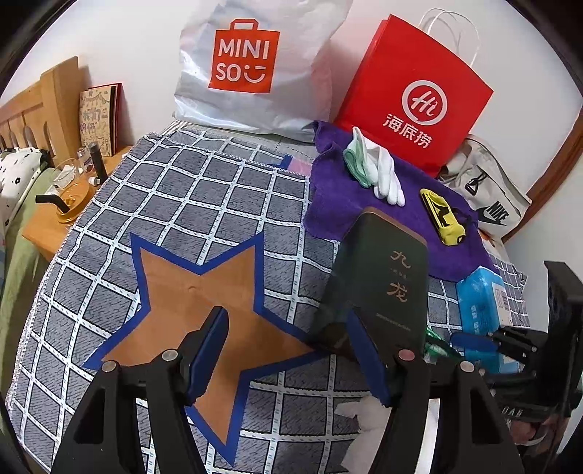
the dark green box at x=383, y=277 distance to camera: 150mm.
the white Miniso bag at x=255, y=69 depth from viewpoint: 201mm.
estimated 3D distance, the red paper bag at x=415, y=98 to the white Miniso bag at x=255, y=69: 254mm.
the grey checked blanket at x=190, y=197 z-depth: 218mm.
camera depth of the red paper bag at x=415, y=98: 254mm.
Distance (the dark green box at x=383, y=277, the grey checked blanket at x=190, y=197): 201mm.
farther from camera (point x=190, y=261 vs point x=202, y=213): Point x=202, y=213.
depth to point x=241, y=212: 225mm.
